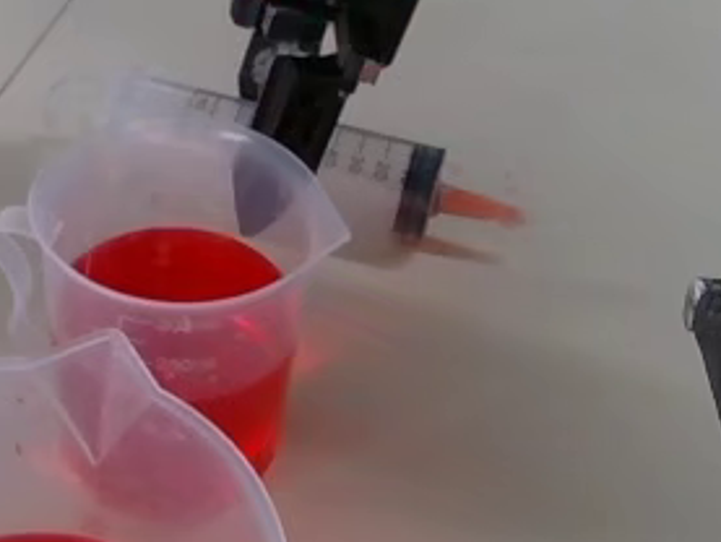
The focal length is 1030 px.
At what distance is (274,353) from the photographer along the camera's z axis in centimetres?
26.4

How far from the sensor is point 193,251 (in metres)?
0.292

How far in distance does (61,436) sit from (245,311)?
58mm

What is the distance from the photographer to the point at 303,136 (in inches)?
13.24

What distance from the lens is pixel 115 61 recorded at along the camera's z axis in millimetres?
460

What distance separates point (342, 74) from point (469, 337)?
100mm

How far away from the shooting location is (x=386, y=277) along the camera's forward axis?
37.4 centimetres

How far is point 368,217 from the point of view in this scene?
0.385m

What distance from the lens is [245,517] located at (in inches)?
7.29

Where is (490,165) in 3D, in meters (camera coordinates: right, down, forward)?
(0.053, -0.044, 0.436)

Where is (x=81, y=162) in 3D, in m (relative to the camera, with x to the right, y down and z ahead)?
(-0.077, -0.030, 0.276)

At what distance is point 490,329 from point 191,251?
120 mm

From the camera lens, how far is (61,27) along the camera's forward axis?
1.559 feet

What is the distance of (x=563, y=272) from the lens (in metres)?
0.394

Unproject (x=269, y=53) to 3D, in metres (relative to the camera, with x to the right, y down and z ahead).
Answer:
(-0.030, -0.071, 0.331)
